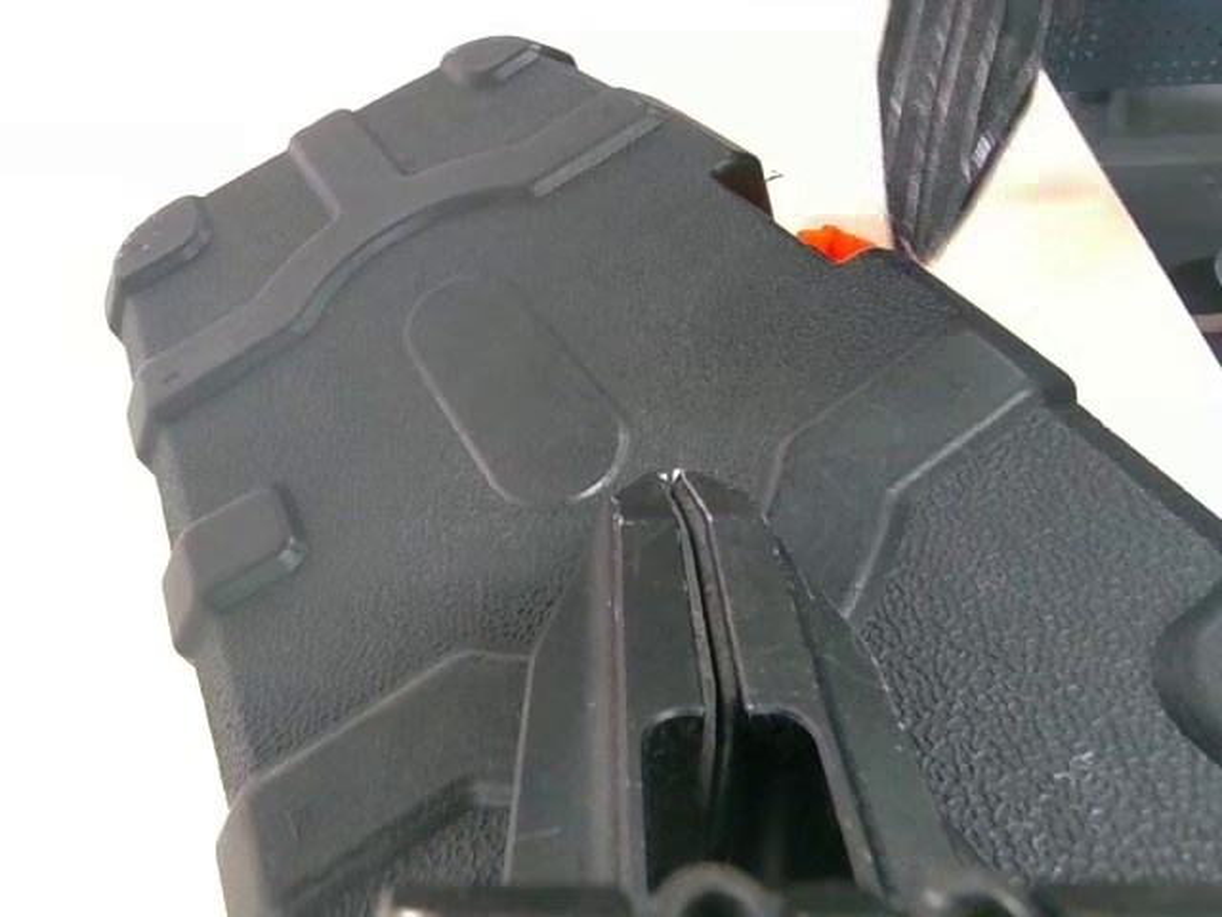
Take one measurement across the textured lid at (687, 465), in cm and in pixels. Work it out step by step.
True size ≈ 16.7 cm
Edge pixels: (160, 487), (1126, 447)
Apparent size = √((1126 - 160)² + (487 - 447)²) = 967 px
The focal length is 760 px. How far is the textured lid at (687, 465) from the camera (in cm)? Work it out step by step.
Depth = focal length · true size / apparent size = 760 · 16.7 / 967 = 13.1 cm
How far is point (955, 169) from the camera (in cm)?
14.9
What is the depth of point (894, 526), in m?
0.102
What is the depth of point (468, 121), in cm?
19.2
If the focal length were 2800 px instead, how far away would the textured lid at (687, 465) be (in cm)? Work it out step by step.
Depth = focal length · true size / apparent size = 2800 · 16.7 / 967 = 48.4 cm
